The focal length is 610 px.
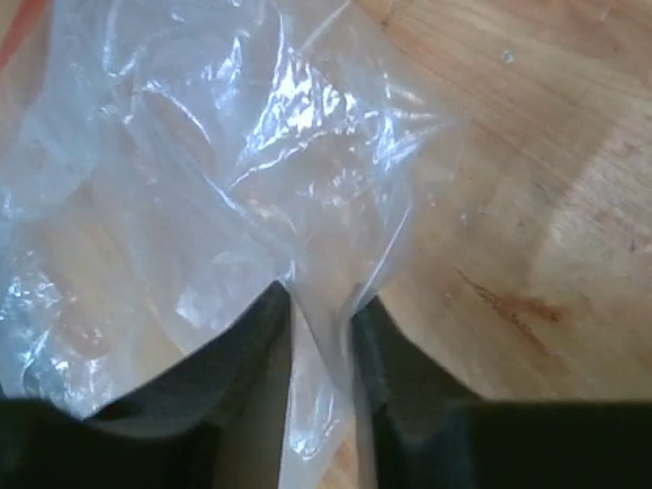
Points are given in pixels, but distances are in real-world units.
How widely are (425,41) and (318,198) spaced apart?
5.4 cm

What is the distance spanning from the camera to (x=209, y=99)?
207mm

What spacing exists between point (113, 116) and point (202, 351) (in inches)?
6.95

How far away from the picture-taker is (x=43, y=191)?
0.32 metres

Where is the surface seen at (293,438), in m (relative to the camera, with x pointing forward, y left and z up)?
(0.193, 0.010, -0.060)

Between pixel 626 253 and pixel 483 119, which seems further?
pixel 483 119

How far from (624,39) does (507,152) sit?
35 mm

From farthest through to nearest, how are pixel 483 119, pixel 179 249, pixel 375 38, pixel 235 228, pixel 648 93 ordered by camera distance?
pixel 179 249, pixel 235 228, pixel 375 38, pixel 483 119, pixel 648 93

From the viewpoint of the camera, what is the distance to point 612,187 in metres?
0.13

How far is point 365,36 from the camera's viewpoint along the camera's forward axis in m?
0.17

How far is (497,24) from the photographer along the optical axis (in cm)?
14.2

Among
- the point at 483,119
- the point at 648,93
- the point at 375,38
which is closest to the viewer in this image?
the point at 648,93

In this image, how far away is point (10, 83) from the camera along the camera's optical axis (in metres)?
0.34

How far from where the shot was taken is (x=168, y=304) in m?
0.24

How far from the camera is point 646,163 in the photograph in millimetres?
122

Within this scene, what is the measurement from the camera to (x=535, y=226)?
0.14 m

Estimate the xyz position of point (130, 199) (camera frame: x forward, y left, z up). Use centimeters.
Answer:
(25.3, 8.0, 1.9)

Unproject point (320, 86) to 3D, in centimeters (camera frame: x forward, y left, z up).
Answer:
(17.8, 0.2, 4.6)

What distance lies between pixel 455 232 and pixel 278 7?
9.2 cm

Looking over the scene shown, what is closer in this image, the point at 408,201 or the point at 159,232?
the point at 408,201

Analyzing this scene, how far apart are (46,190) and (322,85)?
199 mm

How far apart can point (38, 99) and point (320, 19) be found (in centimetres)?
19.5

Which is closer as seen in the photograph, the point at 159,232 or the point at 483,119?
the point at 483,119
